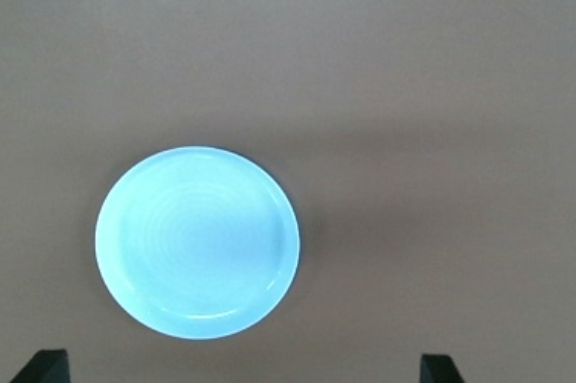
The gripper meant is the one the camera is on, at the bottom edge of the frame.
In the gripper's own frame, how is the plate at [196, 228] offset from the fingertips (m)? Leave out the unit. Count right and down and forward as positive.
(-0.073, 0.055, 0.387)
